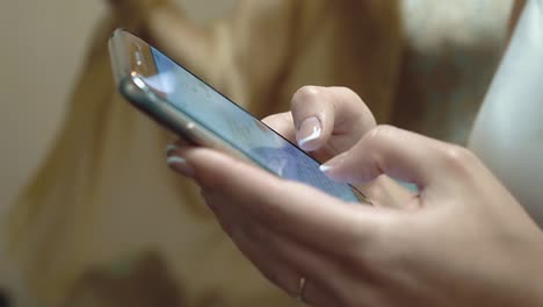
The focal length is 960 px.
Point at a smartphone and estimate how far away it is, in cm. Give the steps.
Pixel: (209, 115)
Edge pixels: (109, 50), (367, 201)
Span in pixels = sqrt((367 - 109)^2 + (201 - 50)^2) = 299 px
Real span ≈ 12.0 cm
Depth = focal length * real span / span in pixels = 960 * 12.0 / 299 = 38.5 cm
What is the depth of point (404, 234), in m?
0.370
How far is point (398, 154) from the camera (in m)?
0.402
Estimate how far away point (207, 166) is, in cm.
35.7
